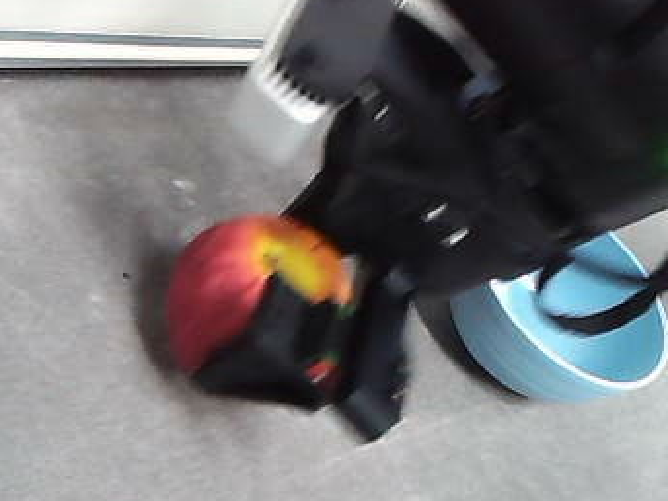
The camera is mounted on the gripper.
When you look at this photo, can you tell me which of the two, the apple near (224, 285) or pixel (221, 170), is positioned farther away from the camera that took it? pixel (221, 170)
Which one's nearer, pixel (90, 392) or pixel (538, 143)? pixel (538, 143)
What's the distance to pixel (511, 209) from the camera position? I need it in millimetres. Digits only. 282
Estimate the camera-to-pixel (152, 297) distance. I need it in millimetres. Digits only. 392
